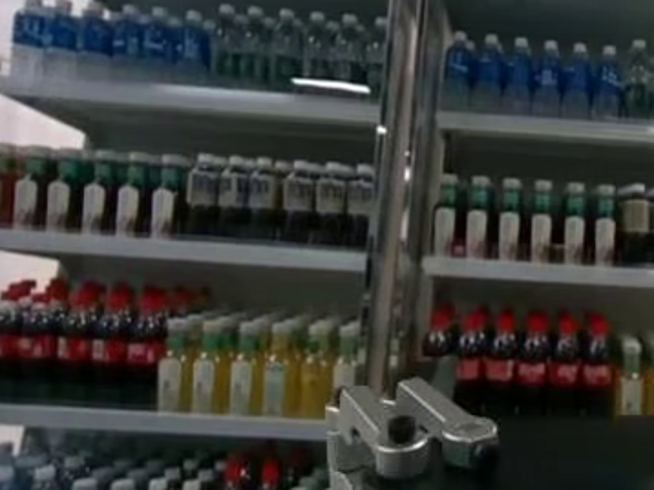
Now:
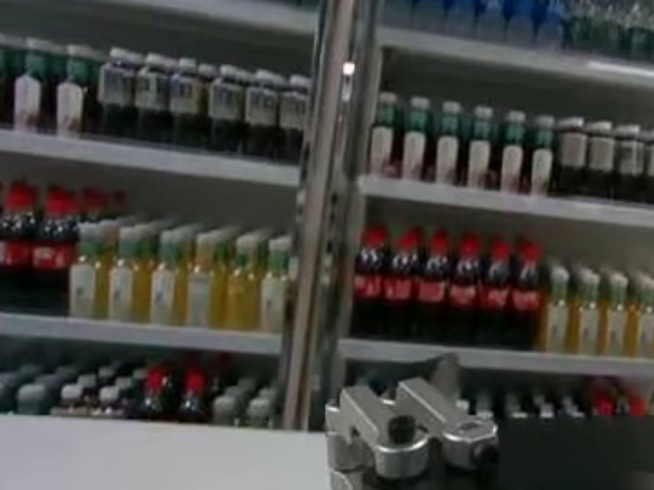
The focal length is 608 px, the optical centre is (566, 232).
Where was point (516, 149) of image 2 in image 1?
[577, 219]
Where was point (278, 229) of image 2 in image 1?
[348, 315]
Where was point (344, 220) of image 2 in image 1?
[412, 302]
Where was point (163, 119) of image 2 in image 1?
[242, 216]
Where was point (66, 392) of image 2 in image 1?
[153, 486]
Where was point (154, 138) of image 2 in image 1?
[234, 233]
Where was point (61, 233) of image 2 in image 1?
[152, 329]
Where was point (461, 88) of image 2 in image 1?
[522, 164]
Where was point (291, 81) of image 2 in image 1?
[357, 170]
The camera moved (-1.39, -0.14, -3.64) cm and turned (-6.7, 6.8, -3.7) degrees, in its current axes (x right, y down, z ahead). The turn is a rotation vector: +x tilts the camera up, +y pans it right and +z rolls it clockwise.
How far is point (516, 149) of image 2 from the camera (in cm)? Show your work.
Same point in image 1: (577, 219)
Lens distortion: small
With the camera's turn undone = (577, 219) rotated by (6.7, -6.8, 3.7) degrees = (508, 145)
Parallax in x = 508 - 516 = -8 px, too small to triangulate
Depth by eye ~ 138.6 cm
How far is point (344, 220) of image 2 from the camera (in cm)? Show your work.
Same point in image 1: (412, 302)
Lens distortion: small
With the camera's turn undone = (412, 302) rotated by (6.7, -6.8, 3.7) degrees = (331, 219)
Parallax in x = 331 - 344 = -13 px
Pixels from centre = 331 - 566 = -235 px
Depth = (focal length * move right - pixels from centre * move ahead) / parallax = (608 * (-1.39) - (-235) * (-3.64)) / (-13) = (-845.12 - 855.4) / (-13) = -1700.52 / (-13) = 130.8 cm
